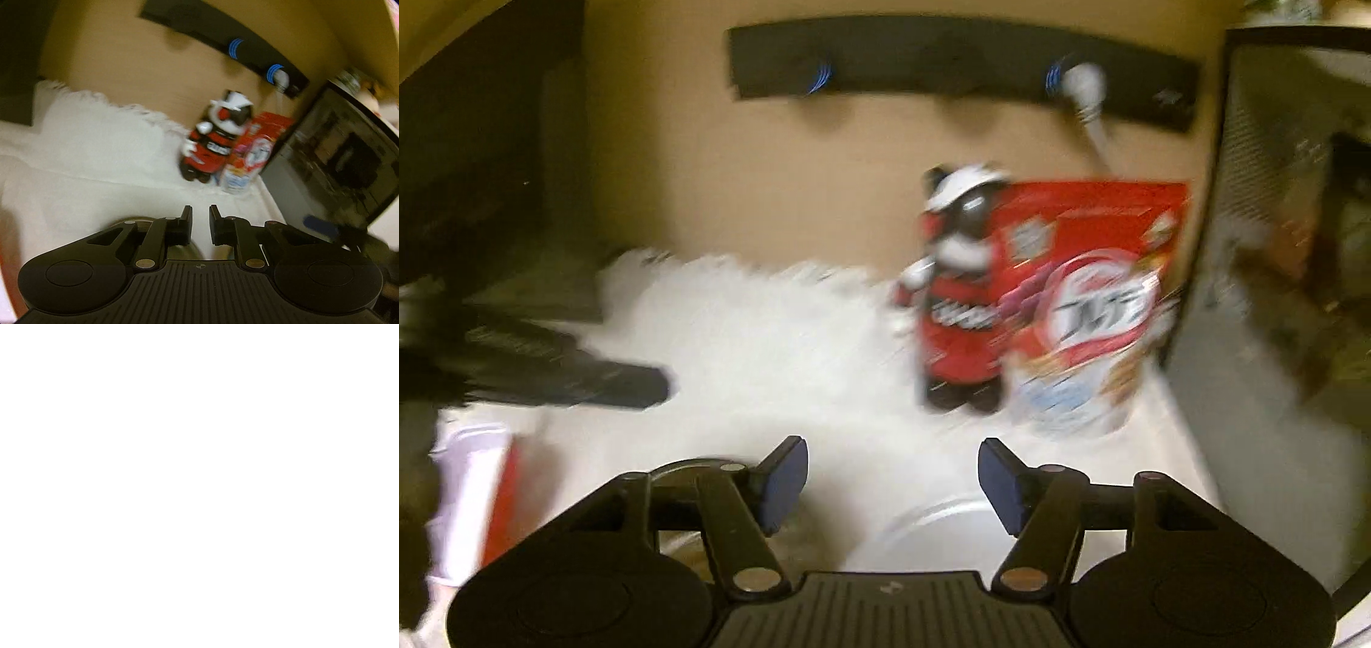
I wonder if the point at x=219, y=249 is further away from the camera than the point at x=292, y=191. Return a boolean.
False

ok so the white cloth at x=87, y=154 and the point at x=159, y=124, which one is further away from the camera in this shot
The point at x=159, y=124

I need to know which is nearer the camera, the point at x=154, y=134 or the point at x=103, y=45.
The point at x=103, y=45

